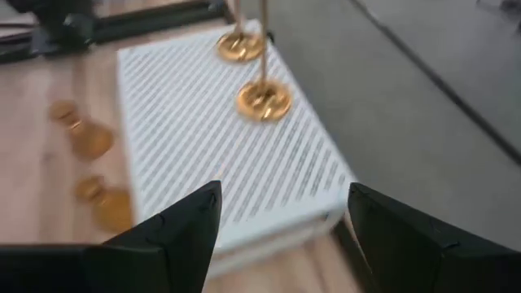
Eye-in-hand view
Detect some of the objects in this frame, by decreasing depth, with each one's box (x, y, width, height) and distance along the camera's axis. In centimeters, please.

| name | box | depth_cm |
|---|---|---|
| black metal bar | [92, 1, 132, 42] | 60.7 |
| gold round metal stand | [50, 101, 63, 59] | 43.2 |
| gold round metal stand | [217, 31, 46, 31] | 36.8 |
| black metal bar | [331, 220, 49, 73] | 35.8 |
| gold round metal stand | [75, 176, 58, 57] | 35.5 |
| gold round metal stand | [237, 80, 55, 40] | 31.4 |
| white perforated board | [118, 26, 237, 226] | 30.6 |

